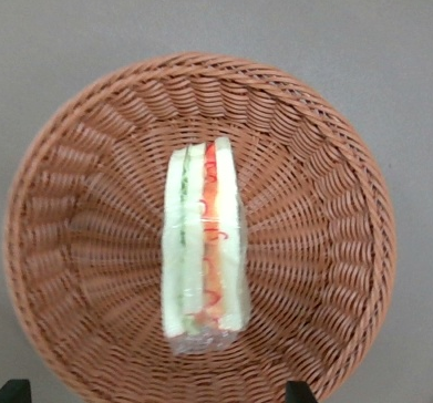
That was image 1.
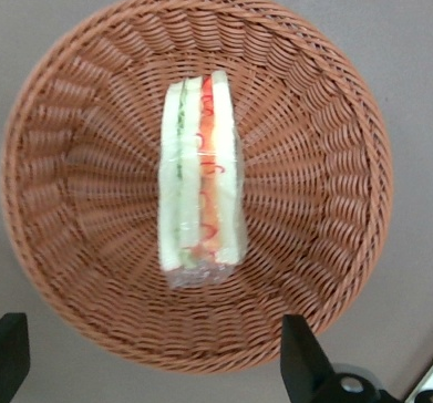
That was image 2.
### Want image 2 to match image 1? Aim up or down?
Up.

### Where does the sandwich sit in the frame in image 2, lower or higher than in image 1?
Higher.

